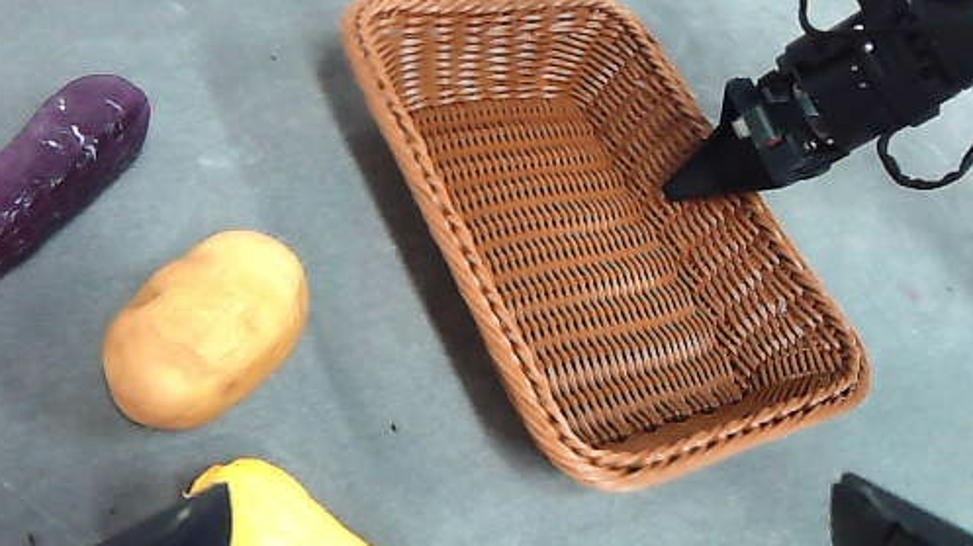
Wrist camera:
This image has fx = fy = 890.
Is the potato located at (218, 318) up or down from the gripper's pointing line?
down
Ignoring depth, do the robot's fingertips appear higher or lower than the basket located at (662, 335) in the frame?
lower
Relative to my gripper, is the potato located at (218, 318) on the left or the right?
left
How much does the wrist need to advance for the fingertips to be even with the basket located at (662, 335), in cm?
33.4
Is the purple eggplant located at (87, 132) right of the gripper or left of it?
left
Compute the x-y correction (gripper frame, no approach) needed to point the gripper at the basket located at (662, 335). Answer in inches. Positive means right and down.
[+2.7, +4.0]
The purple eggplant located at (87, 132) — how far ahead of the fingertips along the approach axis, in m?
0.282
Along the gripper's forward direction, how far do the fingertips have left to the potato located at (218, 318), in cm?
20.7
